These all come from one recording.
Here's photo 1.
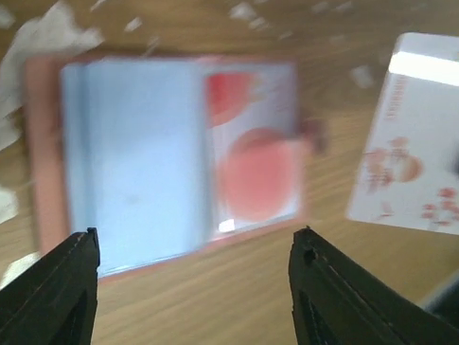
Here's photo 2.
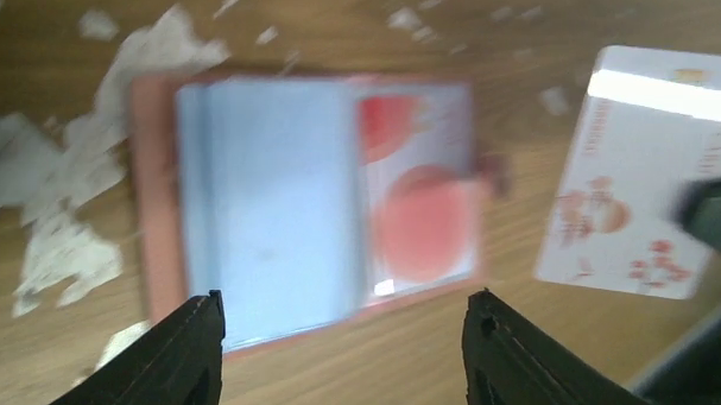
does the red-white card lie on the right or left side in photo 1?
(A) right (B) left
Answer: (A)
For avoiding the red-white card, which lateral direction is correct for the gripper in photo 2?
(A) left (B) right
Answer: (A)
